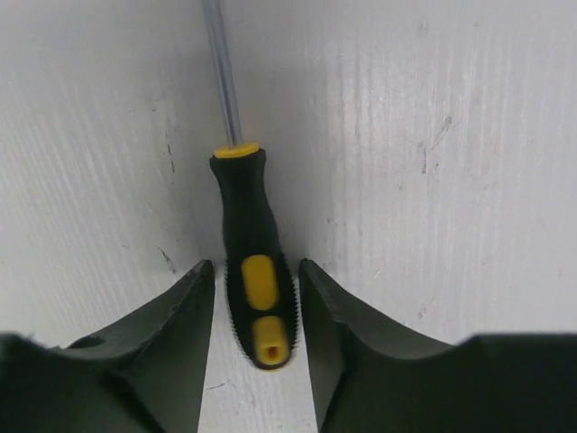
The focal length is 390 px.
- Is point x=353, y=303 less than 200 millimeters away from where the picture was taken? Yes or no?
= yes
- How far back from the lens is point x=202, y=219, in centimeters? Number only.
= 14.1
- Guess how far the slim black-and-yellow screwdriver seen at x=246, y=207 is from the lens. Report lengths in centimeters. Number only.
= 13.1
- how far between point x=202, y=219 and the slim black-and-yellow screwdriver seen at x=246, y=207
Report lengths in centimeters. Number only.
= 2.1
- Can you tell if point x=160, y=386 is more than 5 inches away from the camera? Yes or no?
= no
